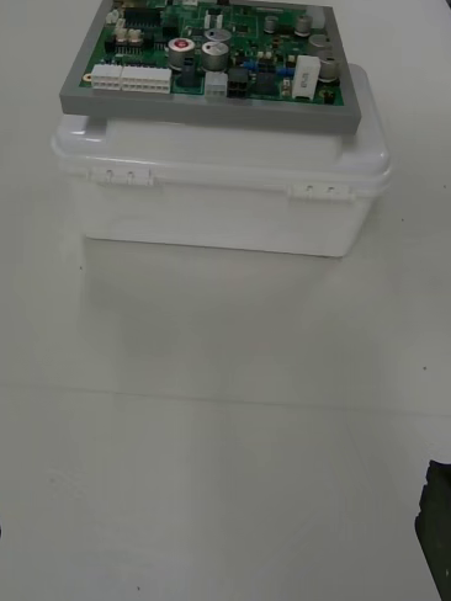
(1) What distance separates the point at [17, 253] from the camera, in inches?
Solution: I'd estimate 16.2 inches.
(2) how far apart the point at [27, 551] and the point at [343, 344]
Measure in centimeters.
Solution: The distance is about 25.3 centimeters.
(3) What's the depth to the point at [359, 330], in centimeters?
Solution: 39.0 centimeters from the camera.
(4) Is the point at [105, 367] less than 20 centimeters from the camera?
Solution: No.
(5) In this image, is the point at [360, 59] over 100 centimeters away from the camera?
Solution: No.
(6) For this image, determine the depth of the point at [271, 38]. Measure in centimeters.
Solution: About 34.7 centimeters.
